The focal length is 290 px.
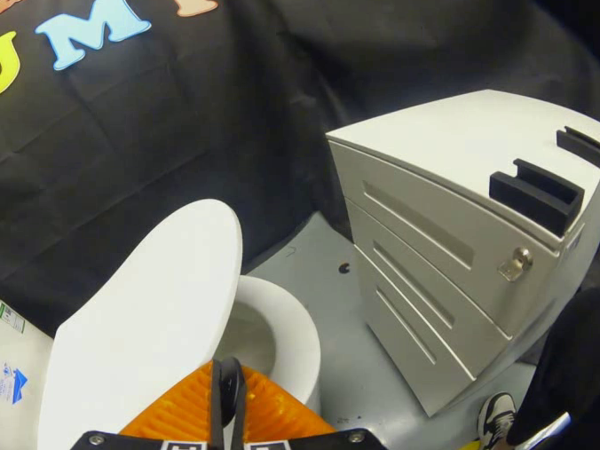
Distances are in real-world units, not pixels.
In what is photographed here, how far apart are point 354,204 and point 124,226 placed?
2.498 feet

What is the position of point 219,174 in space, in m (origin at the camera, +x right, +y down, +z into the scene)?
(-0.276, -0.208, 0.983)

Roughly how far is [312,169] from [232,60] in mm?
587

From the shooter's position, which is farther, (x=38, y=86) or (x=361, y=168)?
(x=38, y=86)

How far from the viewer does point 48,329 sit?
74.6cm

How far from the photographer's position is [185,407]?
0.273 feet

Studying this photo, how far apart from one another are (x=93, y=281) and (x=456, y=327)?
3.495 ft

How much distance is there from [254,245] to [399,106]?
805 millimetres

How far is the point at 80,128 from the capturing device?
667 millimetres

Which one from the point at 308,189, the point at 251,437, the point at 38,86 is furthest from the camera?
the point at 308,189

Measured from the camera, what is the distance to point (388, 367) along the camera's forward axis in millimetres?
565

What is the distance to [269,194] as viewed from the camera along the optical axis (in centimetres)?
113.2

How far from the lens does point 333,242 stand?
0.978 meters

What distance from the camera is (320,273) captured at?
873 millimetres

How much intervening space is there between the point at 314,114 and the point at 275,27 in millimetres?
422

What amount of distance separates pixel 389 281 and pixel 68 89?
1.047 meters

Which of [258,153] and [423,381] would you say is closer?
[423,381]

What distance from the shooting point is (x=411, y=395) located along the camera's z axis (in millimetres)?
489

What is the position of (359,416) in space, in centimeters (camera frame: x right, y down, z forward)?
(15.4, 44.4, 47.4)

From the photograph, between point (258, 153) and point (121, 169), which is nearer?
point (121, 169)

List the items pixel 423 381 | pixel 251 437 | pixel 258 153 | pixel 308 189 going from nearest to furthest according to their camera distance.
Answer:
pixel 251 437 < pixel 423 381 < pixel 258 153 < pixel 308 189

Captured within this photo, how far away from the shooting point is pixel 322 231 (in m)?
1.048

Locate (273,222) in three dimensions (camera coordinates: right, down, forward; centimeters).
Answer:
(-10.6, -1.3, 118.8)
